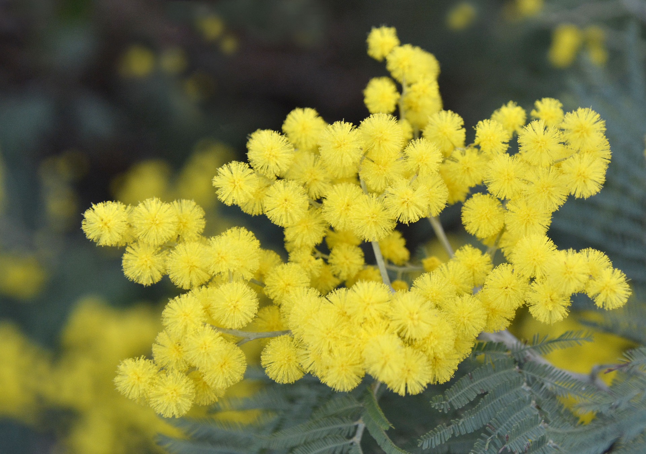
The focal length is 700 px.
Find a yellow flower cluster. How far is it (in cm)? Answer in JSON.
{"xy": [351, 213], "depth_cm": 9.3}
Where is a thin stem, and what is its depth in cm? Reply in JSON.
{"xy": [540, 359], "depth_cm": 9.8}
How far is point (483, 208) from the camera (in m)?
0.095
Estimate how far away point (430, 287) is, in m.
0.090
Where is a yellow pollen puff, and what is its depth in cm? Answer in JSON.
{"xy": [340, 148], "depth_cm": 9.2}
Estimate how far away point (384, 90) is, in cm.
10.5
